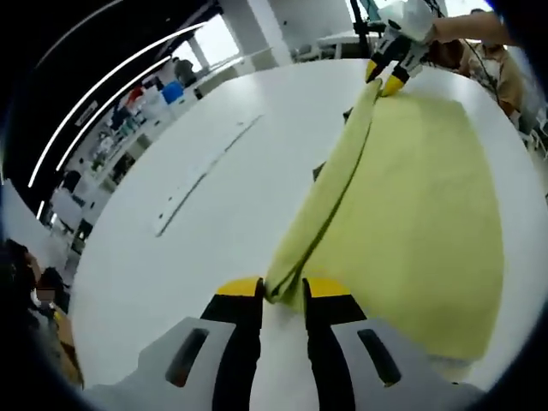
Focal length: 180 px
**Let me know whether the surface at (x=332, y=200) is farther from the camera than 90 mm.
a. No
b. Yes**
b. Yes

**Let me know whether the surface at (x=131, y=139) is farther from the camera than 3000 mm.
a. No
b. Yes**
a. No

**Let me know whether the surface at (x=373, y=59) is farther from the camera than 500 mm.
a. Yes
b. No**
b. No

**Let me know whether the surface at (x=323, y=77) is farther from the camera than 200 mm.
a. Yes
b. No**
a. Yes

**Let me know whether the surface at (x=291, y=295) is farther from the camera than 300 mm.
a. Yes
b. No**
b. No

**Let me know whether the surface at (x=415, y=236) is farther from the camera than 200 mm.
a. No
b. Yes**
a. No

